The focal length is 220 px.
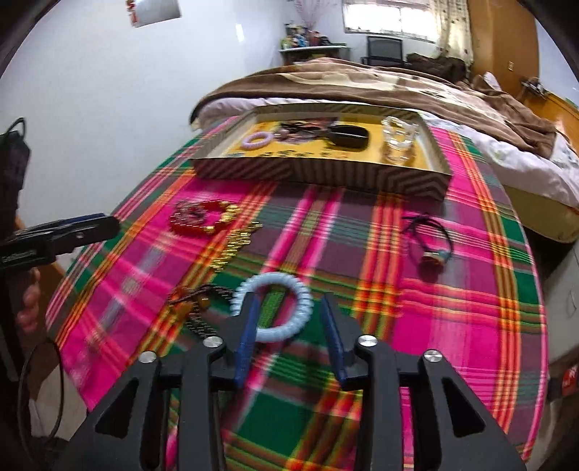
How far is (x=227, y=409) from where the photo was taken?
10.9cm

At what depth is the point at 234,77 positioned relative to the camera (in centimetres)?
153.6

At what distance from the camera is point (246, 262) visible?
0.610 ft

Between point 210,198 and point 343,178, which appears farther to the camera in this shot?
point 210,198

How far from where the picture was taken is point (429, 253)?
146mm

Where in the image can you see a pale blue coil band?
[271, 308]

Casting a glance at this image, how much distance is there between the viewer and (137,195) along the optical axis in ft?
1.009

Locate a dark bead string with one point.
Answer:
[192,297]

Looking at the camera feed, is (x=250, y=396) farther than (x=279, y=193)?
No

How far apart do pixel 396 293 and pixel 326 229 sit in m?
0.084

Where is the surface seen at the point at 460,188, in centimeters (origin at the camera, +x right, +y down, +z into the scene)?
(21.5, -6.8, 21.0)

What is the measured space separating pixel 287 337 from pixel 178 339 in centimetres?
8.6

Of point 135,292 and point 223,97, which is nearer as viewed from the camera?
point 135,292

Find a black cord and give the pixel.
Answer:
[429, 236]

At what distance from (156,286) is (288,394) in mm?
150

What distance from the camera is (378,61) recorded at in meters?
1.740

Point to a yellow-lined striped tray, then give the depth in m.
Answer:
(318, 174), 0.229 m

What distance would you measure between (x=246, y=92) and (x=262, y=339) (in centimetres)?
89.2

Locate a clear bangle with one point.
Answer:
(398, 140)

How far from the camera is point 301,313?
0.466 feet

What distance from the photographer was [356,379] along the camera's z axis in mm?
65

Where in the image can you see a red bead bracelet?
(197,217)

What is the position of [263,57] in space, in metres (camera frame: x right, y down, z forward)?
(-0.256, -1.942, 1.713)
